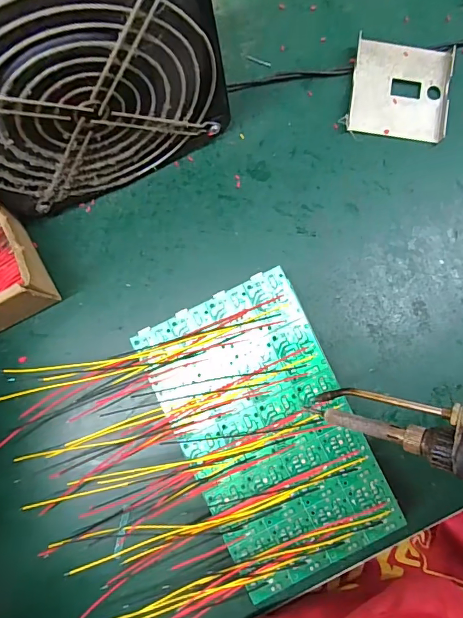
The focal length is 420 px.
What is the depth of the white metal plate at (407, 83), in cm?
29.9
